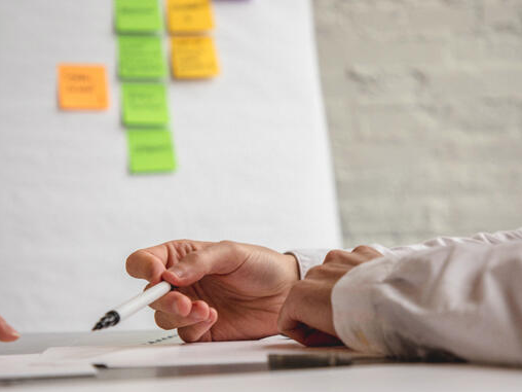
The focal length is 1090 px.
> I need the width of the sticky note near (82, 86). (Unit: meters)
Close to 0.078 meters.
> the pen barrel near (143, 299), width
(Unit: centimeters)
Just about 1.3 centimeters.
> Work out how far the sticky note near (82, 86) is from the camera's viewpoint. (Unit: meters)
1.769 meters from the camera.
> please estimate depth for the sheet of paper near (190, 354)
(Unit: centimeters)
Its depth is about 95.1 centimeters.
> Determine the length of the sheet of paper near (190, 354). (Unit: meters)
Maybe 0.287 meters.
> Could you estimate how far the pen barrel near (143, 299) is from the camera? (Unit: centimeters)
Roughly 102.5 centimeters from the viewpoint.
